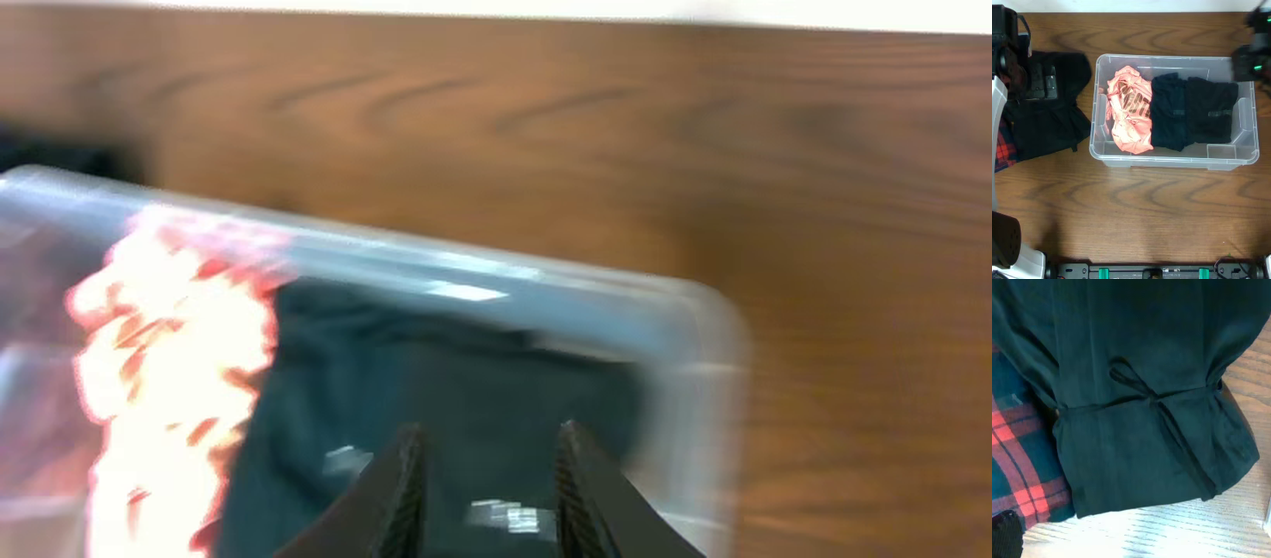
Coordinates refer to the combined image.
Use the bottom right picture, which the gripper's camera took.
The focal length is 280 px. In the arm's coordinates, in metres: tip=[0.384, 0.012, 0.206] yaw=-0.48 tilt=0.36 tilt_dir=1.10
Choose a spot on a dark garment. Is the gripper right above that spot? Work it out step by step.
Dark garment: pixel (1146, 399)
Going straight down, the gripper lands at: (1148, 444)
Gap right in the image ~ -0.002 m
Gap up in the image ~ 0.042 m
Image right, in the arm's axes = (cos(yaw), sin(yaw)) = (cos(-0.48), sin(-0.48)) = (0.887, -0.462)
Image up, in the arm's axes = (-sin(yaw), cos(yaw)) = (0.462, 0.887)
Move = gap right * image right + gap up * image up = -0.002 * (0.887, -0.462) + 0.042 * (0.462, 0.887) = (0.018, 0.038) m
Target = tip + move = (0.384, 0.012) + (0.018, 0.038) = (0.402, 0.050) m
Distance to move = sqrt(0.018**2 + 0.038**2) = 0.042 m
Lined up (within 0.02 m)? 0.042 >= 0.02, so no
